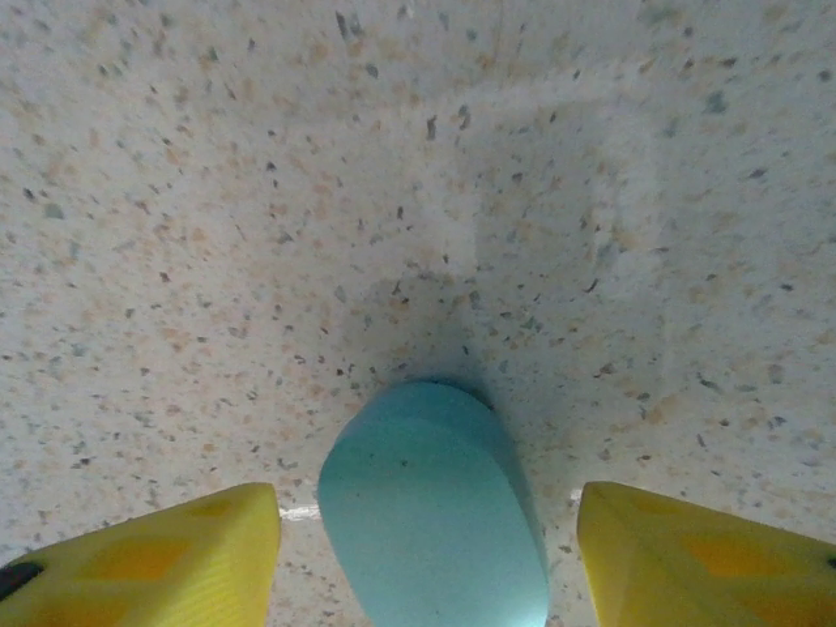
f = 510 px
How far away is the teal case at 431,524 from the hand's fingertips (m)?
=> The fingertips are 0.003 metres from the teal case at 431,524.
